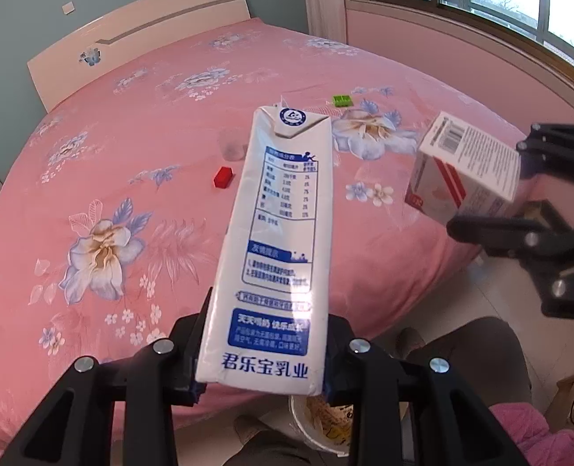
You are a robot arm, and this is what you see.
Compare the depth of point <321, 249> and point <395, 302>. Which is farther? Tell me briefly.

Point <395, 302> is deeper.

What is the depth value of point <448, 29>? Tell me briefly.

It's 979 mm away.

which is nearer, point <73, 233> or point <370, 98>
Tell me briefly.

Point <73, 233> is closer to the camera.

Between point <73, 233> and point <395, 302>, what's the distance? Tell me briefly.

I'd say 652 mm.

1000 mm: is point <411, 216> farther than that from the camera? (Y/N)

N

